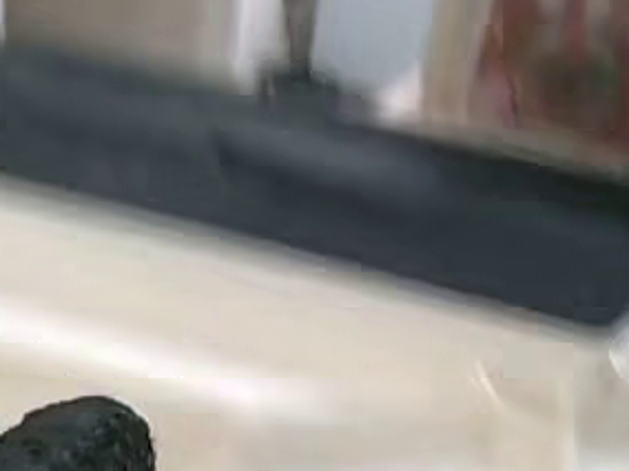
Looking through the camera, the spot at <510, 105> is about 84cm away.
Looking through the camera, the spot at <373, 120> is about 79cm away.
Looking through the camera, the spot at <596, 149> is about 83cm away.
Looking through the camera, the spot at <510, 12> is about 83cm away.
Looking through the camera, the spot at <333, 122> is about 76cm away.
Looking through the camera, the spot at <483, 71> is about 85cm away.
